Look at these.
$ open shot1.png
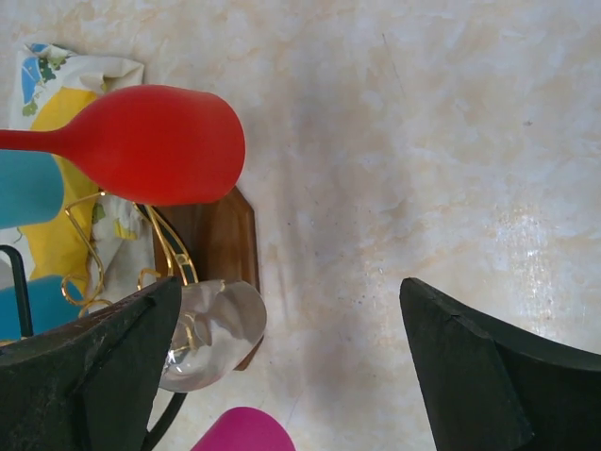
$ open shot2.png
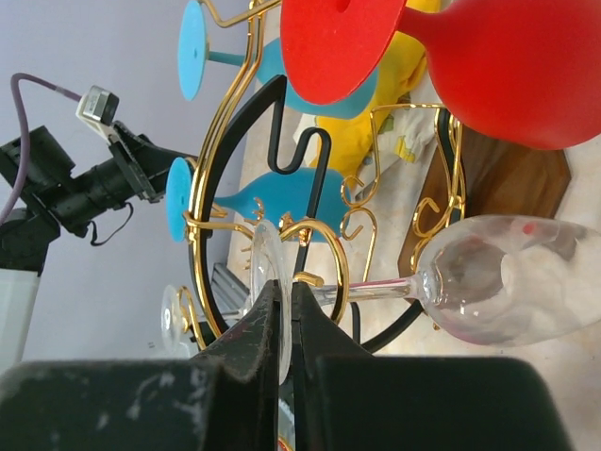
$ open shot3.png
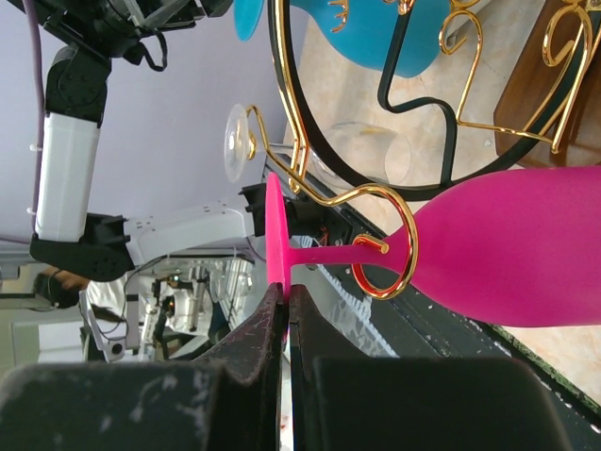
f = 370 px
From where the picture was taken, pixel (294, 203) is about 65.9 centimetres away.
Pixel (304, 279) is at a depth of 74.8 centimetres.
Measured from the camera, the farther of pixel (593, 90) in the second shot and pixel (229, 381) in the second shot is pixel (593, 90) in the second shot.
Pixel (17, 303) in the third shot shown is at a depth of 80.5 centimetres.
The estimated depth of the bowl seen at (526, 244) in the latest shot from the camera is 15.1 centimetres.
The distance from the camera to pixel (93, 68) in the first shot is 40.9 centimetres.
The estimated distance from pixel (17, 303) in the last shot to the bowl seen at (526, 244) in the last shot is 98.4 centimetres.
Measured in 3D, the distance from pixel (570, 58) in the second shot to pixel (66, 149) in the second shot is 81.5 centimetres.
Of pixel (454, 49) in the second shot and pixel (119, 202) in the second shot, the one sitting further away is pixel (119, 202) in the second shot.
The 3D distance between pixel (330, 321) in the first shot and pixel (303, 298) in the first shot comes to 3.5 centimetres.
